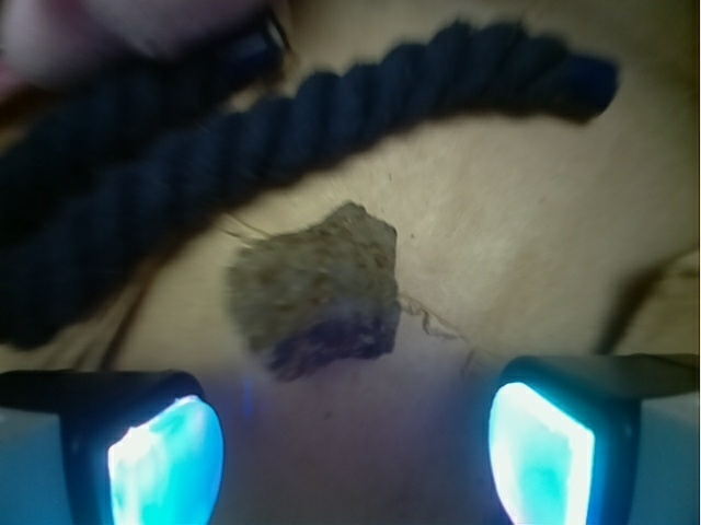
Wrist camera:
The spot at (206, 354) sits 8.5cm from the camera.
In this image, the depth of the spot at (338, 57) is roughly 8.3cm.
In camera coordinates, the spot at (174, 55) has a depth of 6.5cm.
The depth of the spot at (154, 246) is 7.1cm.
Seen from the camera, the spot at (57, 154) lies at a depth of 7.0cm.
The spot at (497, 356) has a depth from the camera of 8.2cm.
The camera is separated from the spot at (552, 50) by 7.0cm.
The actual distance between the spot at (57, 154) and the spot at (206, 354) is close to 5.3cm.
